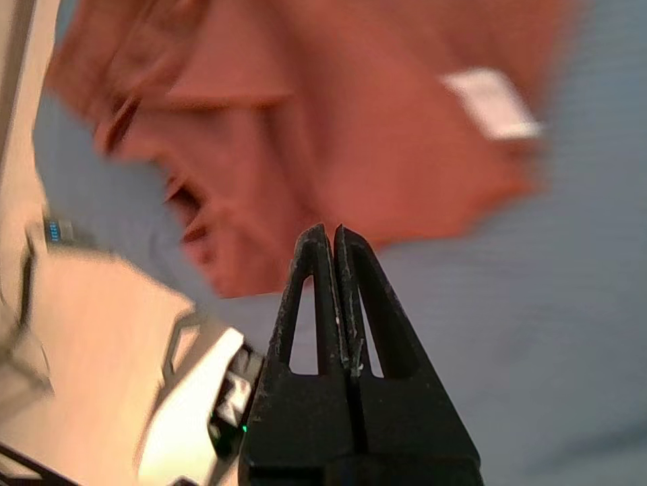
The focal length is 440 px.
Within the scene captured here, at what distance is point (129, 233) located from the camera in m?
0.37

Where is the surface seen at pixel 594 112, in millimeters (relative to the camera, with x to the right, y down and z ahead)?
(155, -75, 256)

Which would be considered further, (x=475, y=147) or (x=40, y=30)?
(x=40, y=30)

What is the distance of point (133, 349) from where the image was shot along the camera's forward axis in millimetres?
1212

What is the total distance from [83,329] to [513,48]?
137.5 centimetres

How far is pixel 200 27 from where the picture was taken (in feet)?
0.78

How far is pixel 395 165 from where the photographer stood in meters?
0.24

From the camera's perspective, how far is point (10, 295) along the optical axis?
1365 millimetres

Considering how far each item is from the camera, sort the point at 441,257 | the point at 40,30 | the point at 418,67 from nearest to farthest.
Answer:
the point at 418,67 → the point at 441,257 → the point at 40,30

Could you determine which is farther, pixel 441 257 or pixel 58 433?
pixel 58 433

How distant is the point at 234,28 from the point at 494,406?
295mm

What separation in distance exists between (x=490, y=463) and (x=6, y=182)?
4.989 feet

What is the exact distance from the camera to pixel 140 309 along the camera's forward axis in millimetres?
1190

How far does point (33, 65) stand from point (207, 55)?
119.4cm

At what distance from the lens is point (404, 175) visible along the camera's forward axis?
0.803 feet

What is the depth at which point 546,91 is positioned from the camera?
10.23 inches

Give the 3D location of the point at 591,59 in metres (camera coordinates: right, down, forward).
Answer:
(0.150, -0.103, 0.252)

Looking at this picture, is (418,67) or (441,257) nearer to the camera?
(418,67)

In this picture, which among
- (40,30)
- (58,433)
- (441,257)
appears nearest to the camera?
(441,257)

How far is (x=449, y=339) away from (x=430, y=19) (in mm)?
203

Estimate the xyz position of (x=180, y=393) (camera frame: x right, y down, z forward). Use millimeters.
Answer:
(-255, 268, 749)

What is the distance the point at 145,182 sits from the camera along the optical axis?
348 mm

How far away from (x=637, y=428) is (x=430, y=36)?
27.3cm
